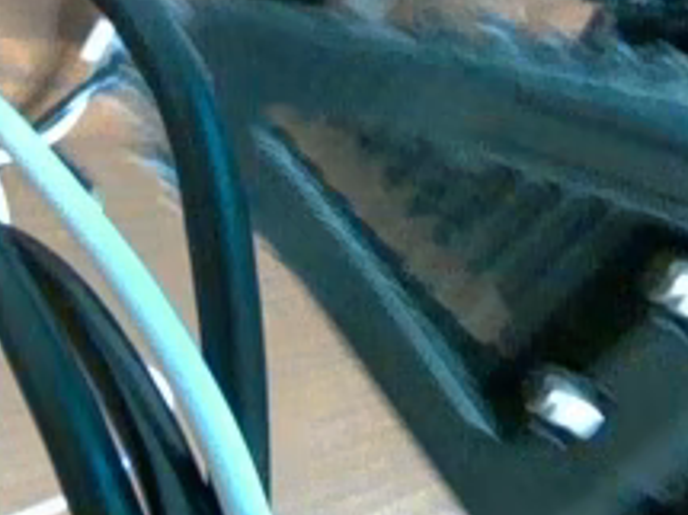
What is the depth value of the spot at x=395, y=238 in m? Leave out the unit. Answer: 0.127
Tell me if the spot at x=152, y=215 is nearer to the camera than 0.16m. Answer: no
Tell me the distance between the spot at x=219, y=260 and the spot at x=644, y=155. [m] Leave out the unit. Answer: 0.047
